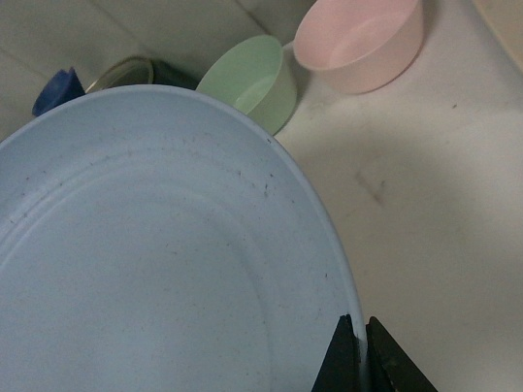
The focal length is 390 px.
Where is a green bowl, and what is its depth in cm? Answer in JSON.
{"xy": [247, 83], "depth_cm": 42.0}
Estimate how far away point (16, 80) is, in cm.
44.1
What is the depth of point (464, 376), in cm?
21.4
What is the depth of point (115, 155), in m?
0.164
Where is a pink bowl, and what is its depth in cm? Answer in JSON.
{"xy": [359, 39], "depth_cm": 37.0}
